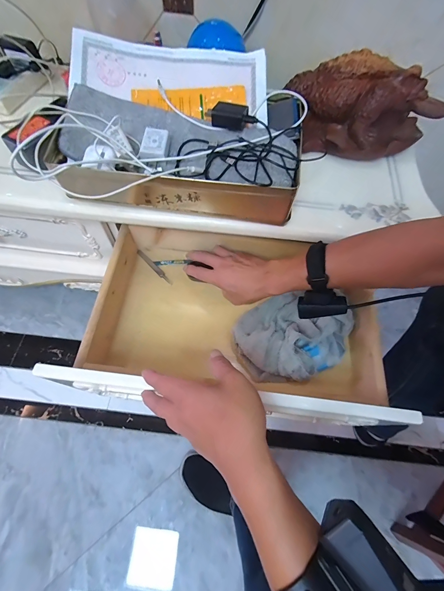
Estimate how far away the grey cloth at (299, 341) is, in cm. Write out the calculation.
Edge pixels: (232, 332), (351, 331)
True size across the view ≈ 21.0 cm
Size in the image = √((351 − 232)² + (332 − 331)²) = 119 px
Focal length ≈ 280 px
Distance = focal length × true size ÷ size in the image = 280 × 21.0 ÷ 119 = 49.4 cm
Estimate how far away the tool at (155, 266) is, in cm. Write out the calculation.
Edge pixels: (137, 250), (171, 283)
True size across the view ≈ 10.0 cm
Size in the image = √((171 − 137)² + (283 − 250)²) = 47 px
Distance = focal length × true size ÷ size in the image = 280 × 10.0 ÷ 47 = 59.6 cm
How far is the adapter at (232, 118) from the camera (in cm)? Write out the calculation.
Edge pixels: (207, 111), (257, 121)
True size across the view ≈ 7.6 cm
Size in the image = √((257 − 207)² + (121 − 111)²) = 51 px
Distance = focal length × true size ÷ size in the image = 280 × 7.6 ÷ 51 = 41.7 cm
